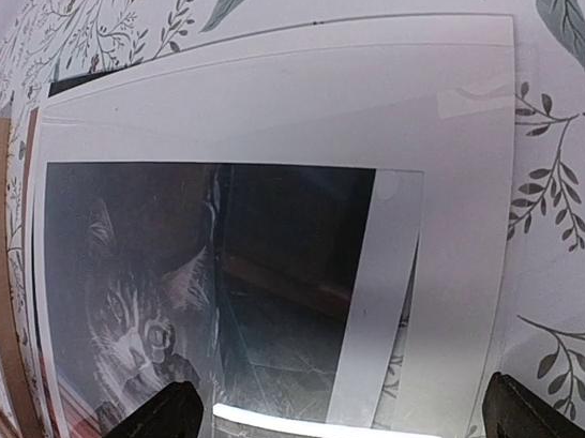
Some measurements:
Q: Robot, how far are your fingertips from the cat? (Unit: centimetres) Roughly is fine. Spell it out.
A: Twelve centimetres
